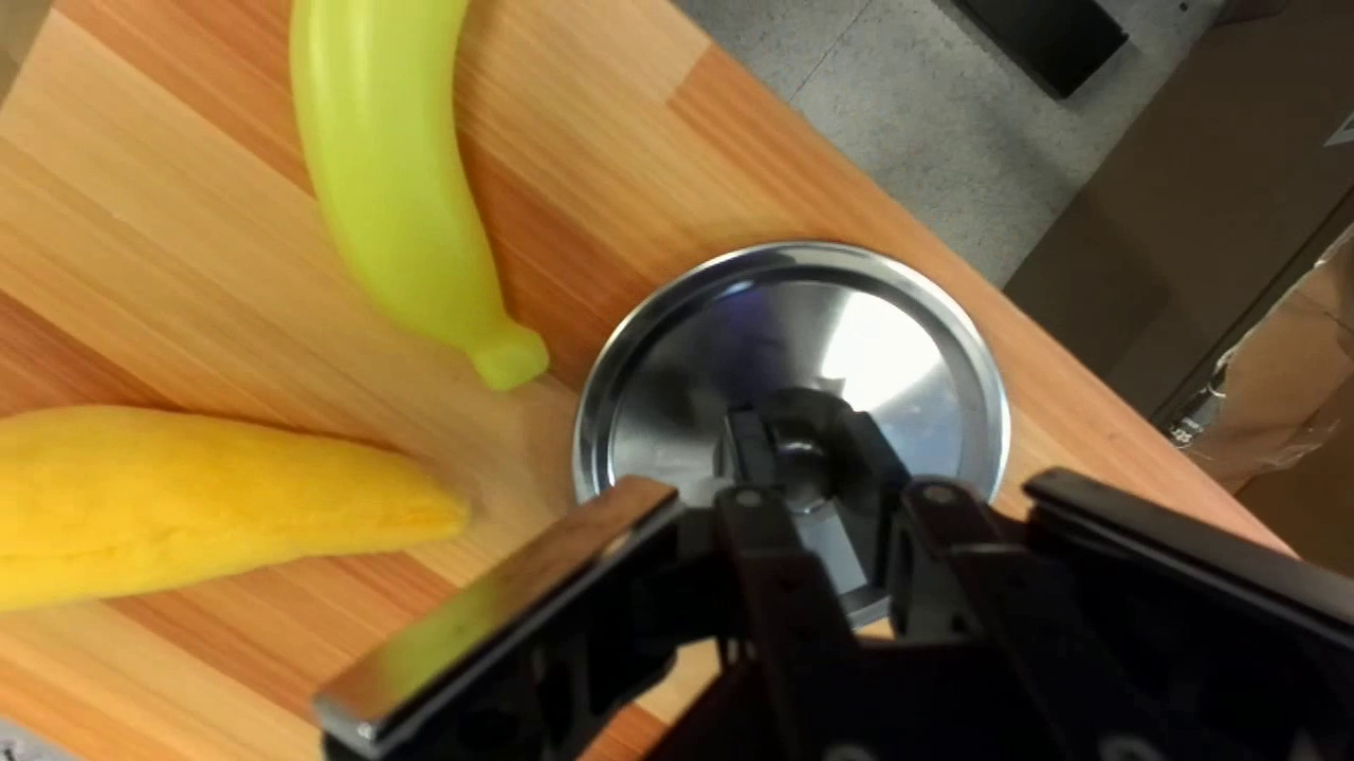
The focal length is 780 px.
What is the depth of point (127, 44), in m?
0.161
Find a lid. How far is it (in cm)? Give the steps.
Location: (801, 313)
Edges: (590, 375), (996, 369)
Span in the image = sqrt((996 - 590)^2 + (375 - 369)^2) = 406 px
Physical span ≈ 9.1 cm
Depth = focal length * physical span / span in the image = 780 * 9.1 / 406 = 17.5 cm
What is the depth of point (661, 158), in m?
0.168
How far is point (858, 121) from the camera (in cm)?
73.1
